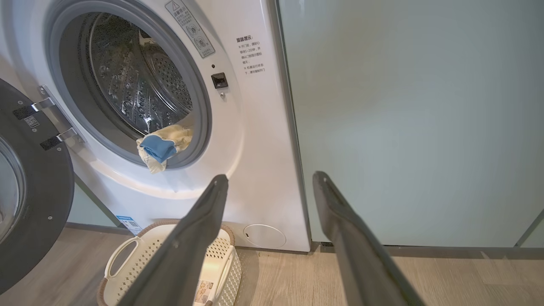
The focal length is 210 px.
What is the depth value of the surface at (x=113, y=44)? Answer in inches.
16.1 in

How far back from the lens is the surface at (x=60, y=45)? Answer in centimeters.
34.9 cm

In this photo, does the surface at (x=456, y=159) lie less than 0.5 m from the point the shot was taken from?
yes

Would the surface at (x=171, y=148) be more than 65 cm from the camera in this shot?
no

